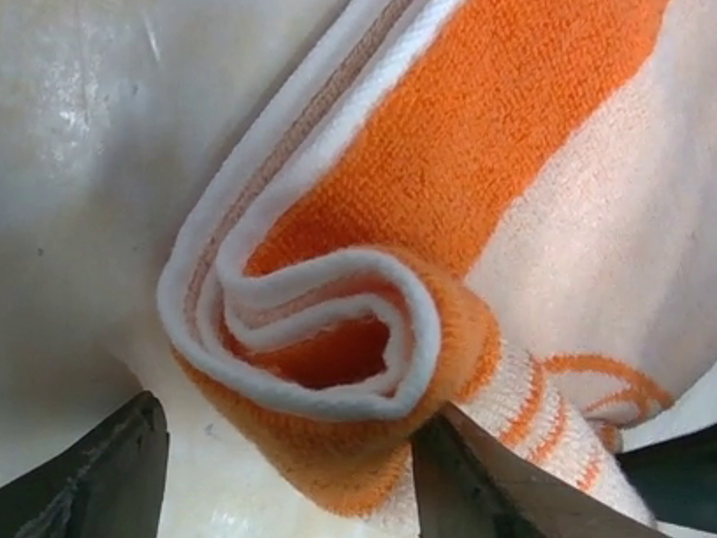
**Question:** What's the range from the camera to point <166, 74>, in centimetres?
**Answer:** 12.6 cm

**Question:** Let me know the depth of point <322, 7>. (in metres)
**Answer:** 0.143 m

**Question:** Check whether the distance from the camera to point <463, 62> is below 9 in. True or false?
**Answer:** true

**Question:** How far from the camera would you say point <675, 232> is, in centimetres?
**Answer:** 28.0 cm

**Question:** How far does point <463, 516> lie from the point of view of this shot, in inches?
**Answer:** 4.1 in

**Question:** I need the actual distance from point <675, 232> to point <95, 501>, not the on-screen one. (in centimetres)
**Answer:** 24.1 cm

